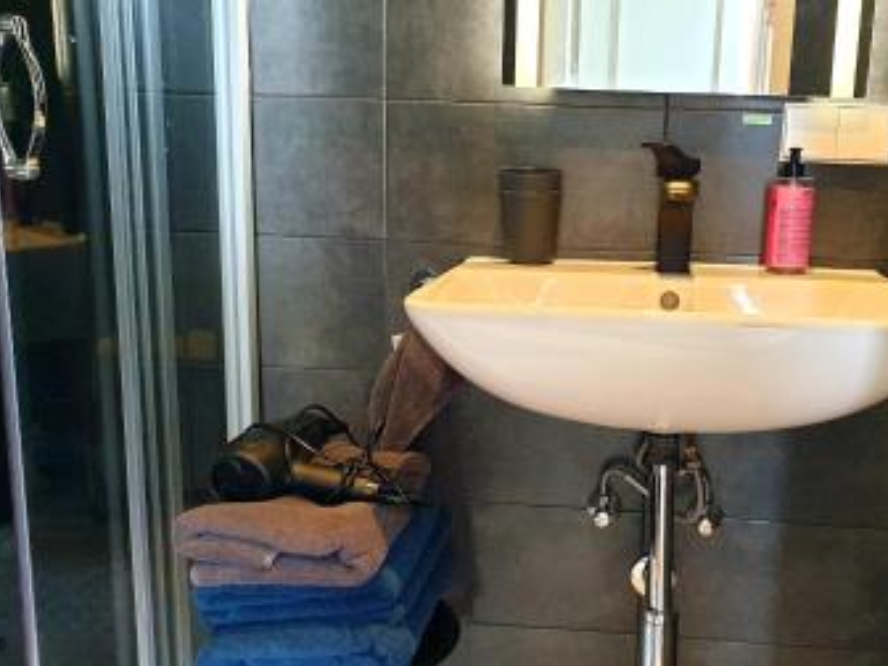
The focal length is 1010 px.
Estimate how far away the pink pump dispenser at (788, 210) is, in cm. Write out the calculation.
Opposite edges: (793, 146), (786, 273)
Physical span ≈ 18.3 cm
Apparent span = √((793 - 786)² + (273 - 146)²) = 127 px
Distance = focal length × physical span / apparent span = 1010 × 18.3 / 127 = 145.5 cm
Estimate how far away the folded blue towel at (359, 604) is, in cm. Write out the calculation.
Opposite edges: (203, 625), (450, 538)
Physical span ≈ 32.1 cm
Apparent span = √((450 - 203)² + (625 - 538)²) = 262 px
Distance = focal length × physical span / apparent span = 1010 × 32.1 / 262 = 123.7 cm
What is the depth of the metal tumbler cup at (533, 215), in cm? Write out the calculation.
Opposite edges: (529, 166), (529, 264)
Physical span ≈ 14.3 cm
Apparent span = 264 - 166 = 98 px
Distance = focal length × physical span / apparent span = 1010 × 14.3 / 98 = 147.4 cm
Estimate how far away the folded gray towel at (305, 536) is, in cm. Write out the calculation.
Opposite edges: (172, 523), (407, 523)
Physical span ≈ 28.4 cm
Apparent span = 407 - 172 = 235 px
Distance = focal length × physical span / apparent span = 1010 × 28.4 / 235 = 122.1 cm
